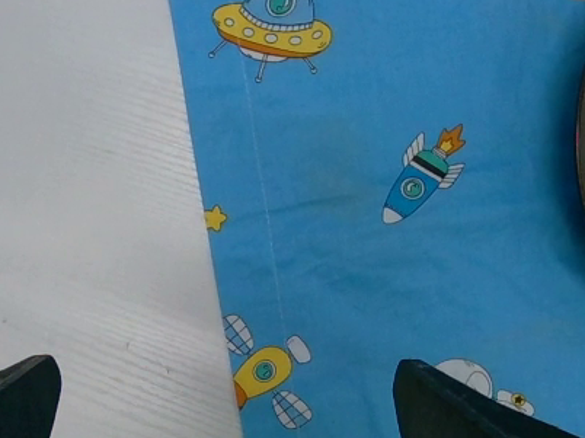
What's the camera's distance to the blue placemat at pixel (380,95)? Measure in inches. Return JSON.

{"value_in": 10.7}

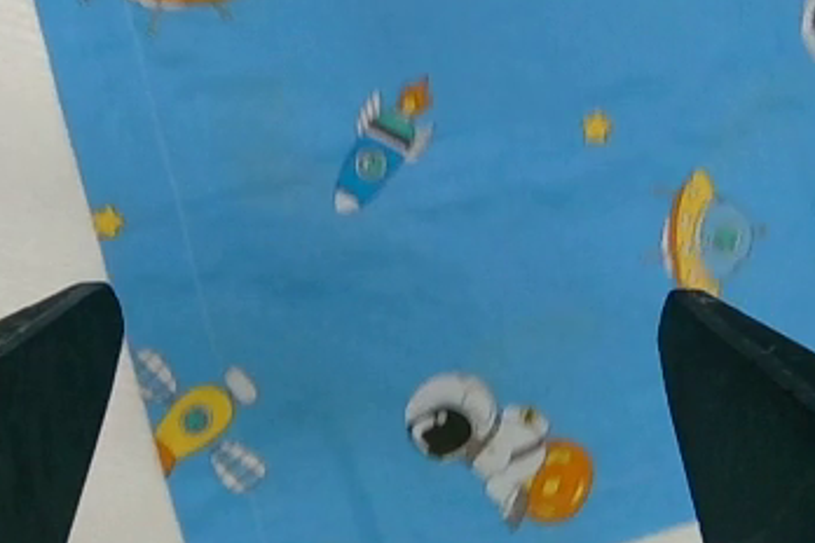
What's the camera's distance to the cloth at pixel (462,43)? Measure in inches. Return JSON.

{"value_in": 13.5}

